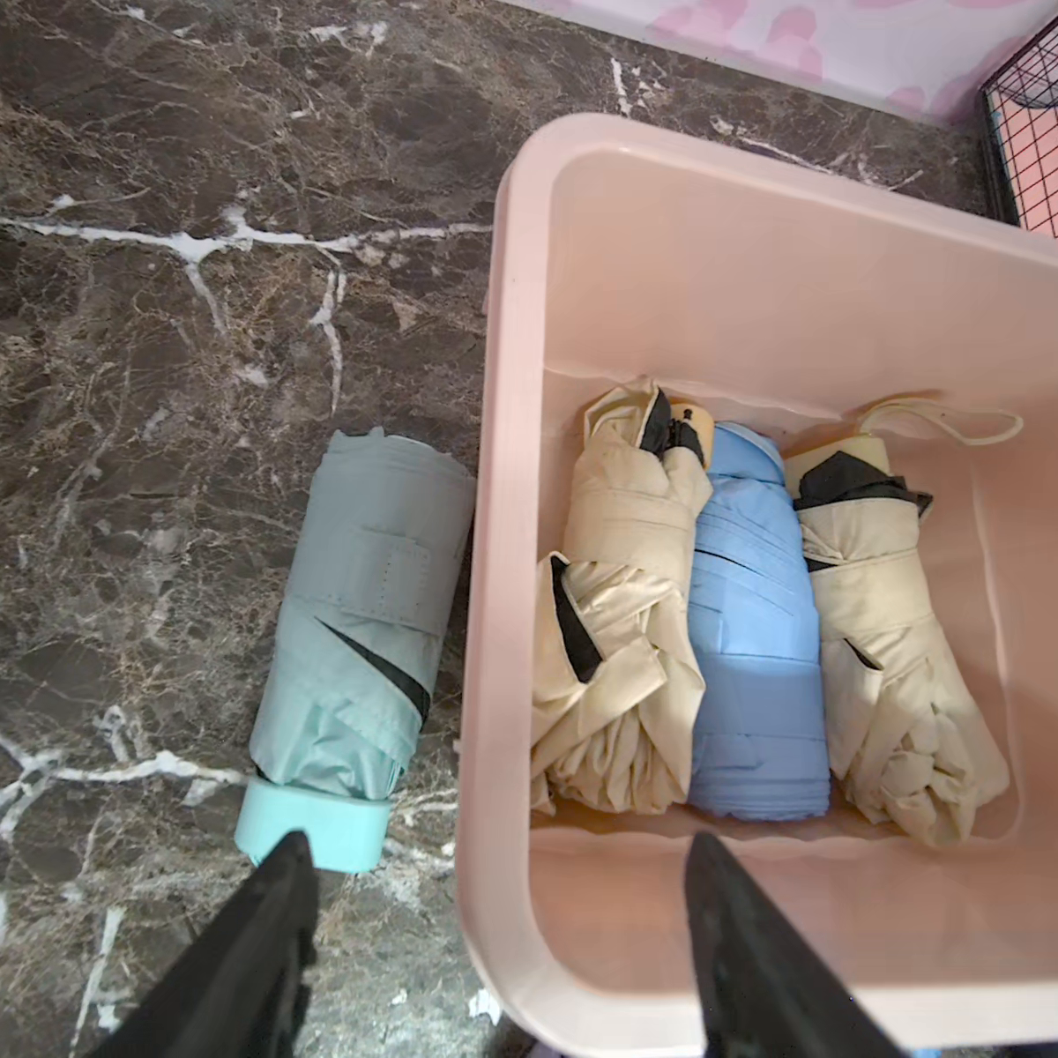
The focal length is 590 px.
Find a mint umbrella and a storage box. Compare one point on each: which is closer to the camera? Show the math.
Mint umbrella: pixel (358, 631), depth ≈ 22.5 cm
Storage box: pixel (502, 459), depth ≈ 13.6 cm
Comparison: 13.6 < 22.5
Closer to the camera: storage box
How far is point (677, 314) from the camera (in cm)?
22.3
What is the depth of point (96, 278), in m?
0.272
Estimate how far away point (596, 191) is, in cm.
17.4
